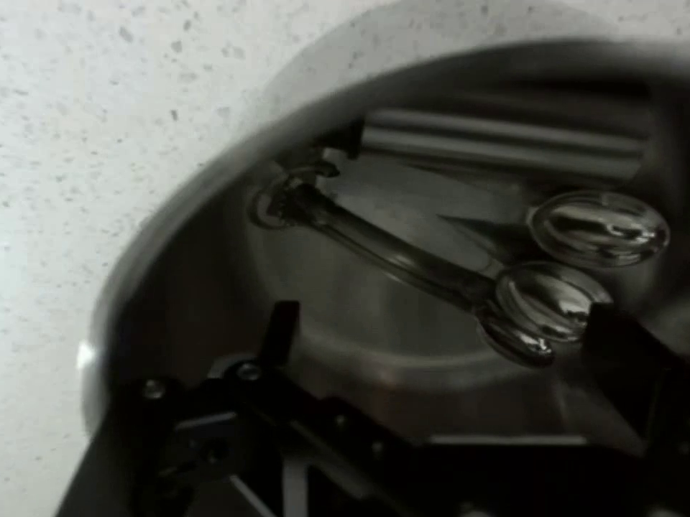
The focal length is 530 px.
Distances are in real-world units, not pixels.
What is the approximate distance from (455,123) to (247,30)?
0.070 m

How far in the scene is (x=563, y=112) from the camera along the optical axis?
0.492 ft

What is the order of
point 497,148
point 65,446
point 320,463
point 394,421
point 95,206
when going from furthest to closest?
point 65,446
point 394,421
point 95,206
point 497,148
point 320,463

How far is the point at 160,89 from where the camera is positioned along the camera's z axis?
6.84 inches

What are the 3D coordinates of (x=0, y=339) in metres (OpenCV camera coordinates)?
(-0.159, 0.037, 0.242)

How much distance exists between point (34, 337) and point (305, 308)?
0.127 metres

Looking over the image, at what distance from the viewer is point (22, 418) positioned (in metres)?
0.276

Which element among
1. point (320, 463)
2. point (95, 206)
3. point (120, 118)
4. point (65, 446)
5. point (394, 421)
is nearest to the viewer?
point (320, 463)

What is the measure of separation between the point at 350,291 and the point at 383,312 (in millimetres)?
18

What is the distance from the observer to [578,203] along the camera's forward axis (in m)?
0.180

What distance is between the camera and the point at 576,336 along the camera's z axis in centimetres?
20.3

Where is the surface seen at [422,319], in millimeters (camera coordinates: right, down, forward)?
(34, 27, 230)

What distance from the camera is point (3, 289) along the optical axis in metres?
0.225

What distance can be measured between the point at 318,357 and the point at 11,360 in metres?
0.148

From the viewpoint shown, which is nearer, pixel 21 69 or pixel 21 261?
pixel 21 69

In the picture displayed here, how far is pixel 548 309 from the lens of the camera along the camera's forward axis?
0.659 ft

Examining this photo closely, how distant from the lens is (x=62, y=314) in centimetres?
23.2

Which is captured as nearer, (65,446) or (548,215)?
(548,215)

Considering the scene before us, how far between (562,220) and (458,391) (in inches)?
3.79

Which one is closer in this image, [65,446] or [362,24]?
[362,24]

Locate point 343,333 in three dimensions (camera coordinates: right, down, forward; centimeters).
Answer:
(-0.1, 3.4, 23.5)

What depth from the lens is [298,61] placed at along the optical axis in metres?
0.168
